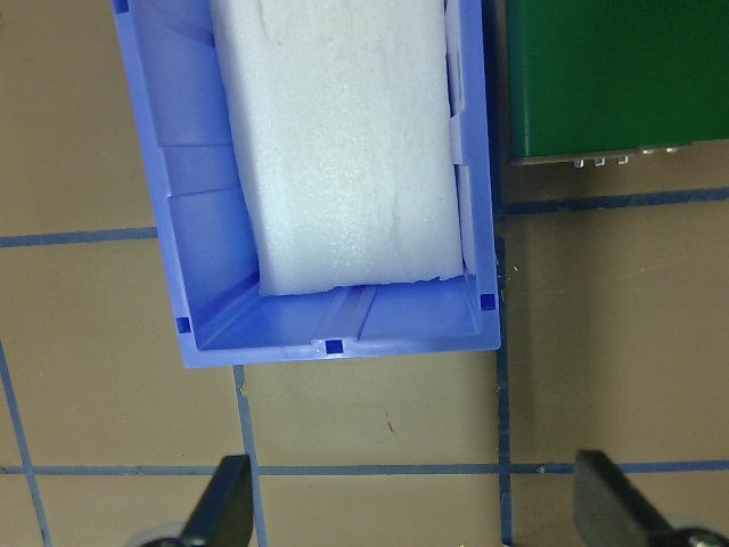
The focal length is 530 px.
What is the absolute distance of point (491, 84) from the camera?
40.0 centimetres

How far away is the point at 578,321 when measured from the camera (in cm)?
44.0

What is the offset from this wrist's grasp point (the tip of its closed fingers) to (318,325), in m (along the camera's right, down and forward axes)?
(-0.046, -0.023, 0.192)

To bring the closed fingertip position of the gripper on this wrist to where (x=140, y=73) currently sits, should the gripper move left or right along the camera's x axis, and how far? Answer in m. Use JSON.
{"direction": "left", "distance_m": 0.144}

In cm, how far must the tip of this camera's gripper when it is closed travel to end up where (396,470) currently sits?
35.4

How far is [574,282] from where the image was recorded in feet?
1.418

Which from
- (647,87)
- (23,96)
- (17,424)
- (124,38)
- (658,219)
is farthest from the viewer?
(17,424)

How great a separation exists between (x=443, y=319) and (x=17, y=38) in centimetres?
41.6

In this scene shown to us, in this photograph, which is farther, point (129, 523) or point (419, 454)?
point (129, 523)

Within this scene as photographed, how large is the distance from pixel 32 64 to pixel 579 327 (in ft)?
1.660

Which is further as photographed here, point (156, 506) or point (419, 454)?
point (156, 506)

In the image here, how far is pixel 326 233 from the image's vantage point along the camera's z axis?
1.362 feet

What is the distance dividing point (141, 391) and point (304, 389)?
0.158 metres

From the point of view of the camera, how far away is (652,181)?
40.7cm

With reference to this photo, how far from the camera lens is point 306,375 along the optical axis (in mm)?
477

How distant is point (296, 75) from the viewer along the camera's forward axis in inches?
15.40

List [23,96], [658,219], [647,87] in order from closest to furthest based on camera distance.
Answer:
1. [647,87]
2. [658,219]
3. [23,96]

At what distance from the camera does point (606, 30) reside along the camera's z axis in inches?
12.81

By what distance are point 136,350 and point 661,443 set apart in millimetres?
478

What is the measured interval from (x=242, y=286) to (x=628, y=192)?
1.012 feet

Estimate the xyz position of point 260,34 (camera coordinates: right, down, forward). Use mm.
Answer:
(-81, -175, 388)

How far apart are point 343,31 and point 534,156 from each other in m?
0.165

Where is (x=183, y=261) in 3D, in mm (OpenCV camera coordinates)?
(-116, -7, 329)

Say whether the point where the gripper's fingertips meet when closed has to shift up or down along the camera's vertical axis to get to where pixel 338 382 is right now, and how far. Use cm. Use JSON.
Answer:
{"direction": "down", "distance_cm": 4.1}

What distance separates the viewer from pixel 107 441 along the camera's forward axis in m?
0.516

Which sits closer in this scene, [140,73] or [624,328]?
[140,73]

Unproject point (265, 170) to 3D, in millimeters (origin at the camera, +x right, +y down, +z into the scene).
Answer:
(-80, -79, 408)
